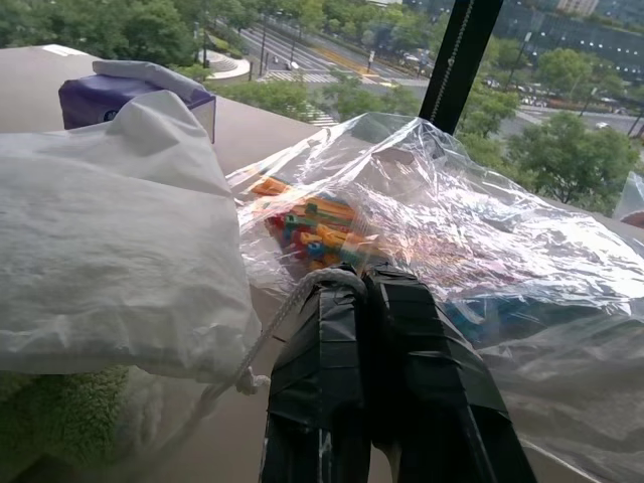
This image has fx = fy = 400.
In terms of distance to the camera, between the spot at x=399, y=336 and the spot at x=147, y=108 the larger belongs to the spot at x=147, y=108.
The spot at x=288, y=388 appears at a camera distance of 6.0 cm.
Seen from the camera, the spot at x=133, y=165 lies at a depth of 19.2 cm.
The camera's distance to the spot at x=120, y=355 comes out to 9.6 cm.
